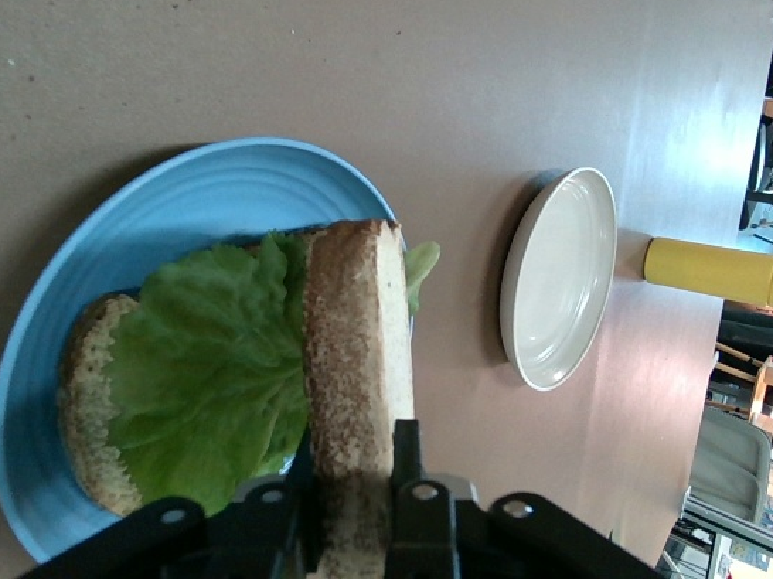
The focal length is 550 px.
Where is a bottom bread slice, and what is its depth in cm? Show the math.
Pixel: (82, 397)
Edge pixels: (96, 302), (99, 506)
Size in pixels = √((99 - 96)² + (506 - 302)²) = 204 px
True size ≈ 7.9 cm
Depth = focal length · true size / size in pixels = 550 · 7.9 / 204 = 21.3 cm
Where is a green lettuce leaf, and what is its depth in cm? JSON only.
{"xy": [211, 382], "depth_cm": 20.9}
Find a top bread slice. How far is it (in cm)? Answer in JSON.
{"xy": [357, 339], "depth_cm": 13.4}
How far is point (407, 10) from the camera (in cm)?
31.0
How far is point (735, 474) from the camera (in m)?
1.81
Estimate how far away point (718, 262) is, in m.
0.68
